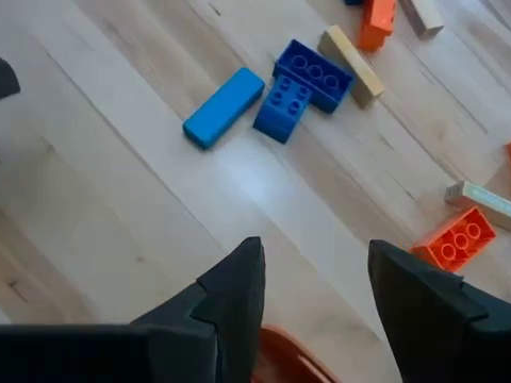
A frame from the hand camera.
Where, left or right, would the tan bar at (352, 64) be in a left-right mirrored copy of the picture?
left
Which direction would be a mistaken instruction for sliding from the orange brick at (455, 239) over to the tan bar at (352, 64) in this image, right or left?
right
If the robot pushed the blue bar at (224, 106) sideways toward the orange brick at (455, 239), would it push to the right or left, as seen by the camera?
right
